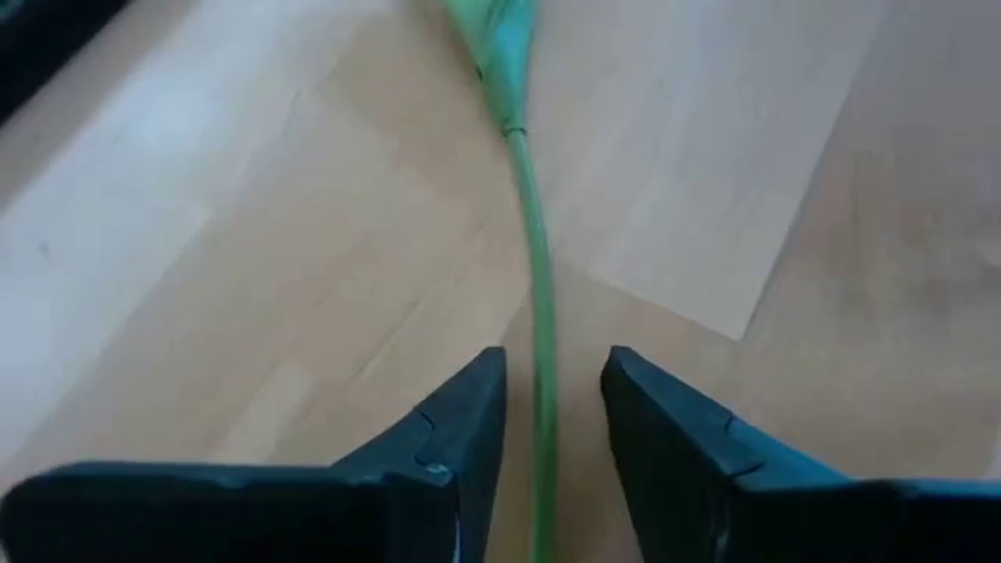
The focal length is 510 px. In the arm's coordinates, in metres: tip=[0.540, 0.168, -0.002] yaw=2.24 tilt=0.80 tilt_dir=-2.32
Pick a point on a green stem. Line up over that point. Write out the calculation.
Green stem: at (537, 338)
Spot straight below the gripper: (553, 379)
Offset right in the image ≈ -0.003 m
Offset up in the image ≈ 0.010 m
Image right, in the arm's axes = (cos(yaw), sin(yaw)) = (cos(2.24), sin(2.24)) = (-0.620, 0.784)
Image up, in the arm's axes = (-sin(yaw), cos(yaw)) = (-0.784, -0.620)
Move = offset right · image right + offset up · image up = -0.003 · (-0.620, 0.784) + 0.010 · (-0.784, -0.620) = (-0.006, -0.009) m
Target = tip + move = (0.540, 0.168) + (-0.006, -0.009) = (0.534, 0.159) m
Length of the move = √((-0.006)² + (-0.009)²) = 0.011 m
Already lined up (within 0.02 m)? 0.011 < 0.02, so yes
